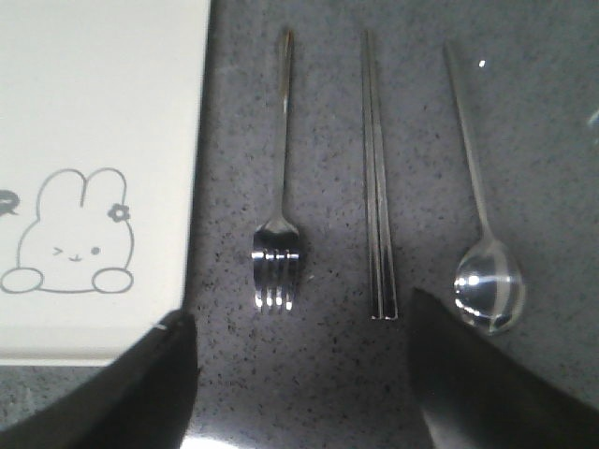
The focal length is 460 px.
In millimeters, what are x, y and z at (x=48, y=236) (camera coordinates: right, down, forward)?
(-132, 12, 248)

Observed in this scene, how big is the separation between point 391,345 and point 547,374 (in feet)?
0.252

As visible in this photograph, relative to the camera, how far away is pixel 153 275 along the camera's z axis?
240mm

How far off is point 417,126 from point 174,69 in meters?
0.151

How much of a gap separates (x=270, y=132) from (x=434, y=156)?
9.7 centimetres

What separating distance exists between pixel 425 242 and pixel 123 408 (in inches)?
7.97

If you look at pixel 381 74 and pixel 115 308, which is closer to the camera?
pixel 115 308

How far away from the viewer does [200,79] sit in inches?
10.58

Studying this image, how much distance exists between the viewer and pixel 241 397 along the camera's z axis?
0.224 meters

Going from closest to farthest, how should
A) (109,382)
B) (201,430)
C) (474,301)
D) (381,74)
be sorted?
(109,382) < (201,430) < (474,301) < (381,74)

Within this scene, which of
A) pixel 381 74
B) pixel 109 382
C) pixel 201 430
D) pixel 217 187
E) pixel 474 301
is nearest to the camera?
pixel 109 382

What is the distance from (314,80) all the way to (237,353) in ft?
0.544

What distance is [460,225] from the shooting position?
0.254 m

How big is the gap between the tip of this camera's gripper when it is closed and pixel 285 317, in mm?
122

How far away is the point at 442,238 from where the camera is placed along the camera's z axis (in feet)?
0.824

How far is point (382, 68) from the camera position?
288 mm

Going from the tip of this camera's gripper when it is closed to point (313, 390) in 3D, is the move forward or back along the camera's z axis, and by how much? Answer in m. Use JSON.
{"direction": "forward", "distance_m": 0.109}

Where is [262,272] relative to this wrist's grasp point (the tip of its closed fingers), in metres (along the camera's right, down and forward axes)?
(-0.021, -0.001, 0.122)

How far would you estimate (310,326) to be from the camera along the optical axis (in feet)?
0.771

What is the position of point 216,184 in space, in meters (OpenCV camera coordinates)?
(-0.045, -0.016, 0.260)

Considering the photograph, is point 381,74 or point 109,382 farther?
point 381,74

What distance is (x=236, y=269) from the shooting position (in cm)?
24.4

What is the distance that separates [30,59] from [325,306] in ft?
0.766

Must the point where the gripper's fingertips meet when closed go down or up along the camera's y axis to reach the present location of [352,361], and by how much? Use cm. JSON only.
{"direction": "down", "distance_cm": 4.2}

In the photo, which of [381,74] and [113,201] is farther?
[381,74]

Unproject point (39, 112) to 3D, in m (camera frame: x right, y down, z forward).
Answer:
(-0.151, -0.059, 0.273)

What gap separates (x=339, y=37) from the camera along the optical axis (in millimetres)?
296
